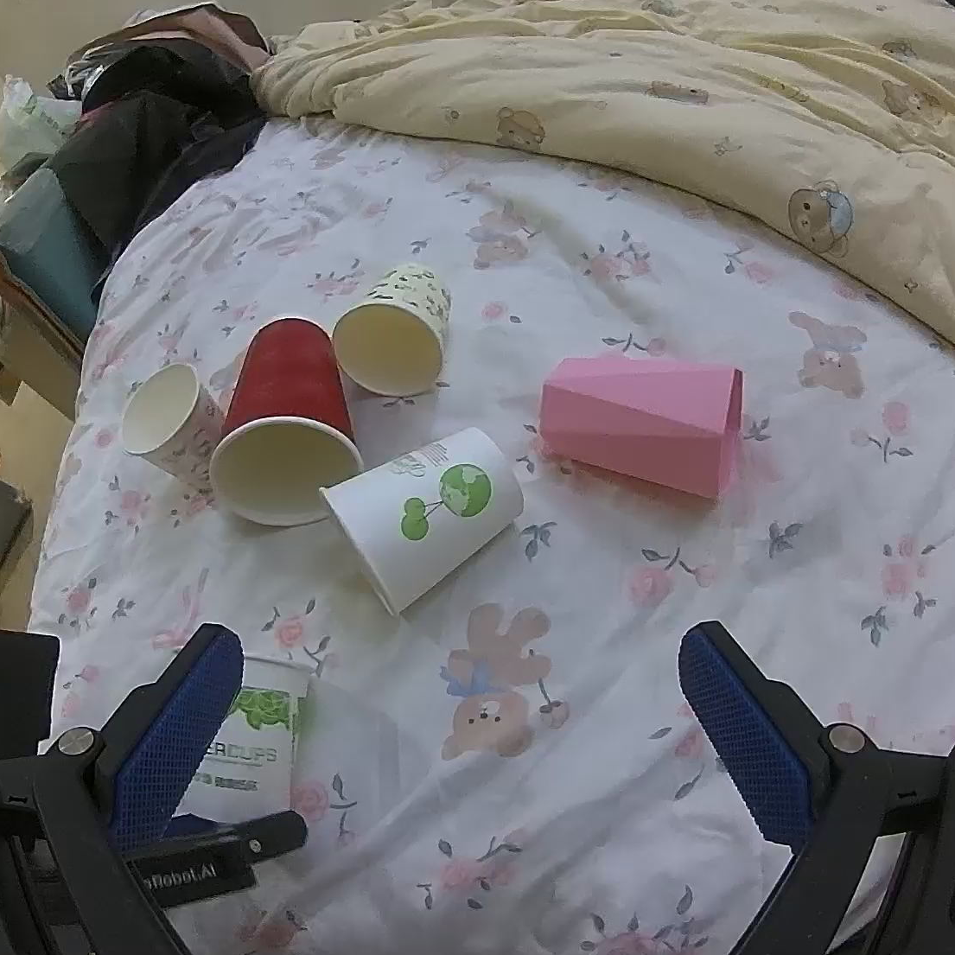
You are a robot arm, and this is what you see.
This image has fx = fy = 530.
**Question:** From the camera's perspective, is 'to the right of the green tree' a wrong description of where the pink faceted cup located at <642, 423> is?
a: no
b: yes
**Answer:** a

**Question:** Which way should the gripper drift, right or left, to bump into the red cup located at <283, 437>?
a: left
b: right
**Answer:** a

**Question:** Would a person facing the camera need to reach to their left to get the pink faceted cup located at <642, 423>?
a: yes
b: no
**Answer:** a

**Question:** If a scanner read the photo column by column starting from the right, which would it reach first: the green tree or the red cup located at <283, 437>?
a: the red cup
b: the green tree
**Answer:** b

**Question:** From the camera's own point of view, is the small white cup located at <169, 419> toward its left or right?
a: left
b: right
**Answer:** a

